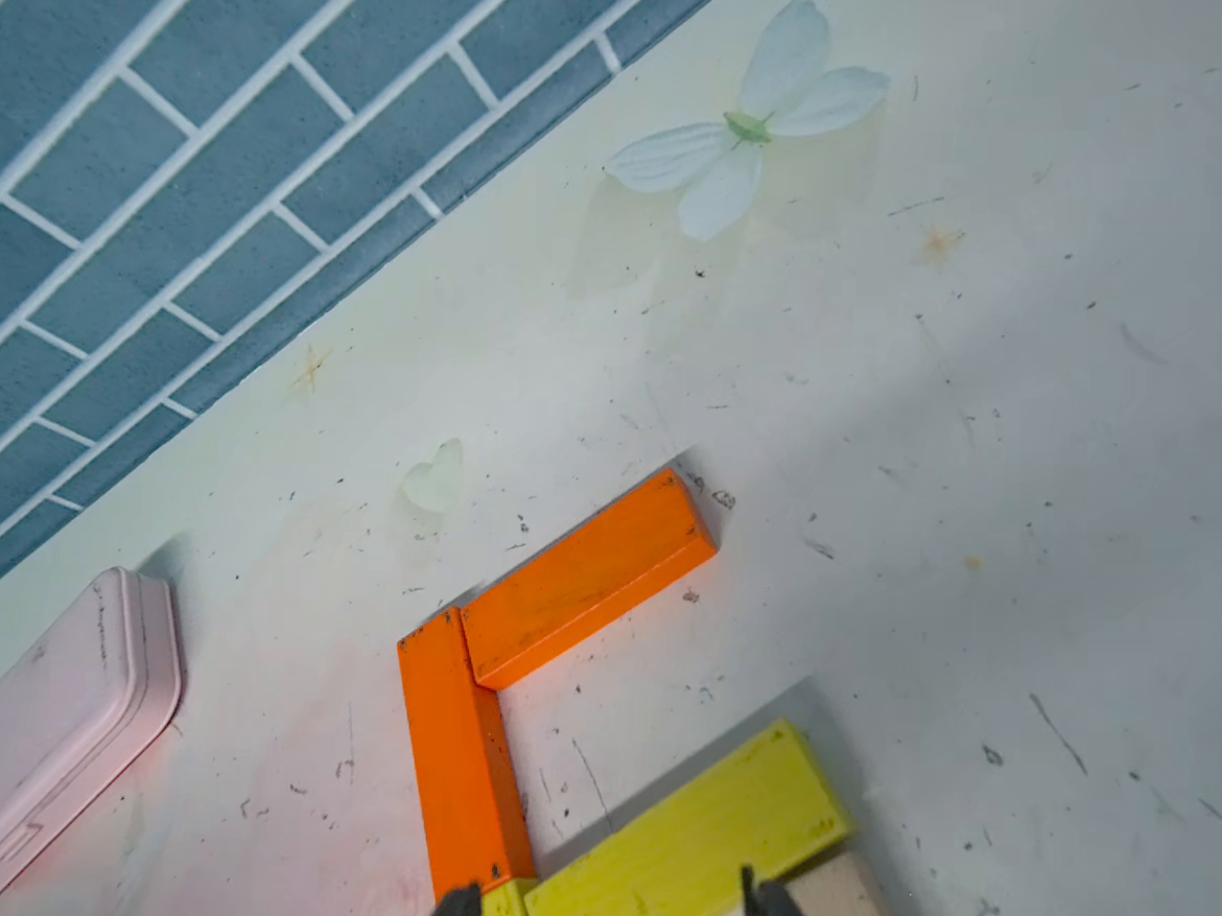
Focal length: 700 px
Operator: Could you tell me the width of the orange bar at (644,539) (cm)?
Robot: 3.1 centimetres
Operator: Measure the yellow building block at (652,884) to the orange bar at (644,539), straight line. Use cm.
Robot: 9.2 centimetres
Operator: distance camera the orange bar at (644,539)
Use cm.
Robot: 22.6 centimetres
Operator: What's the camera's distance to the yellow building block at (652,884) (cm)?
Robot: 18.5 centimetres
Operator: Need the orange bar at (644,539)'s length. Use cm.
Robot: 9.0 centimetres
